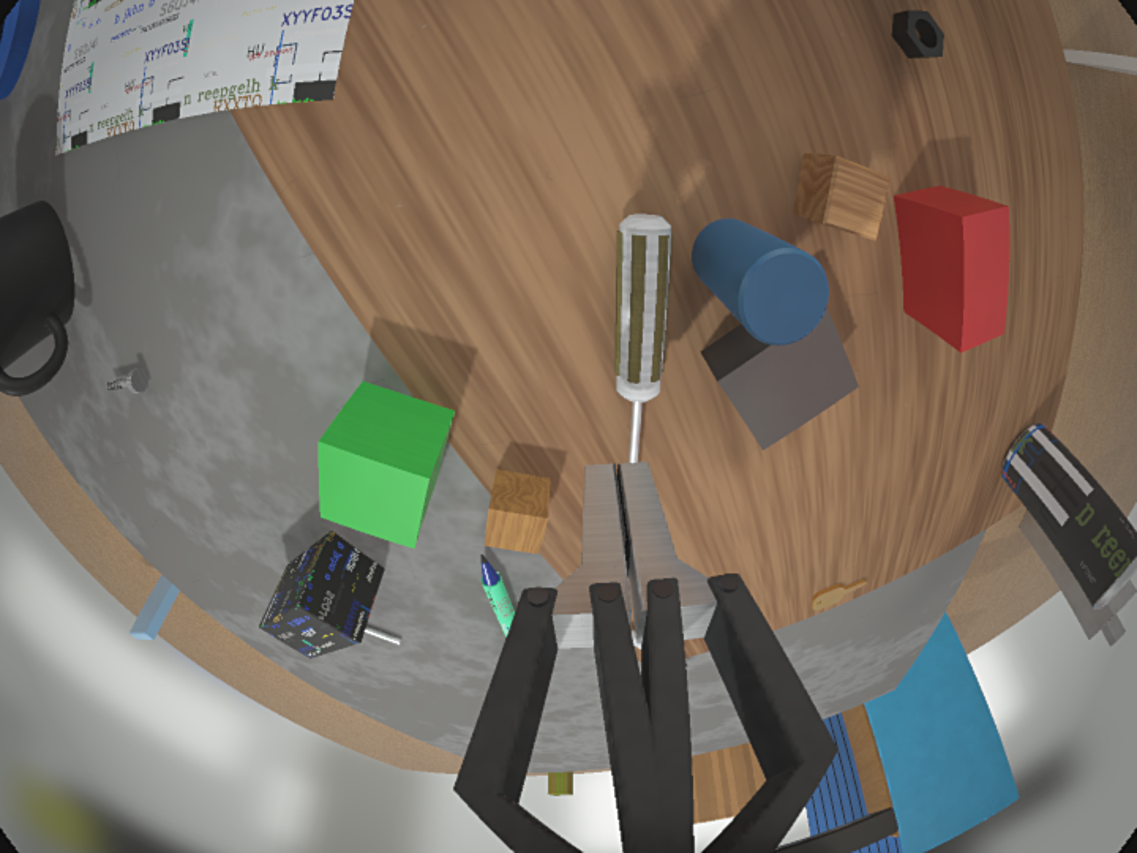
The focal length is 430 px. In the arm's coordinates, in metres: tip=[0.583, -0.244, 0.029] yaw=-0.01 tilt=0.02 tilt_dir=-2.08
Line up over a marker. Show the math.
Marker: at (496, 594)
Spot straight below the gripper: (605, 398)
Error right in the image ≈ -0.064 m
Error up in the image ≈ -0.124 m
Image right, in the arm's axes = (cos(yaw), sin(yaw)) = (cos(-0.01), sin(-0.01)) = (1.000, -0.010)
Image up, in the arm's axes = (-sin(yaw), cos(yaw)) = (0.010, 1.000)
Move = error right · image right + error up · image up = -0.064 · (1.000, -0.010) + (-0.124) · (0.010, 1.000) = (-0.065, -0.123) m
Goal = tip + move = (0.583, -0.244) + (-0.065, -0.123) = (0.518, -0.367) m
Distance to move = √((-0.065)² + (-0.123)²) = 0.139 m
Lined up to begin with (within 0.02 m)? 0.139 ≥ 0.02, so no
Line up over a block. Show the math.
Block: at (517, 512)
Spot straight below the gripper: (605, 398)
Error right in the image ≈ -0.039 m
Error up in the image ≈ -0.038 m
Image right, in the arm's axes = (cos(yaw), sin(yaw)) = (cos(-0.01), sin(-0.01)) = (1.000, -0.010)
Image up, in the arm's axes = (-sin(yaw), cos(yaw)) = (0.010, 1.000)
Move = error right · image right + error up · image up = -0.039 · (1.000, -0.010) + (-0.038) · (0.010, 1.000) = (-0.039, -0.038) m
Goal = tip + move = (0.583, -0.244) + (-0.039, -0.038) = (0.544, -0.282) m
Distance to move = √((-0.039)² + (-0.038)²) = 0.054 m
Lined up to begin with (within 0.02 m)? 0.054 ≥ 0.02, so no
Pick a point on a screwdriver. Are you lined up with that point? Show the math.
Screwdriver: at (641, 311)
Spot straight below the gripper: (605, 398)
Error right in the image ≈ 0.012 m
Error up in the image ≈ 0.043 m
Image right, in the arm's axes = (cos(yaw), sin(yaw)) = (cos(-0.01), sin(-0.01)) = (1.000, -0.010)
Image up, in the arm's axes = (-sin(yaw), cos(yaw)) = (0.010, 1.000)
Move = error right · image right + error up · image up = 0.012 · (1.000, -0.010) + 0.043 · (0.010, 1.000) = (0.012, 0.043) m
Goal = tip + move = (0.583, -0.244) + (0.012, 0.043) = (0.595, -0.201) m
Distance to move = √(0.012² + 0.043²) = 0.045 m
Lined up (within 0.02 m)? 0.045 ≥ 0.02, so no
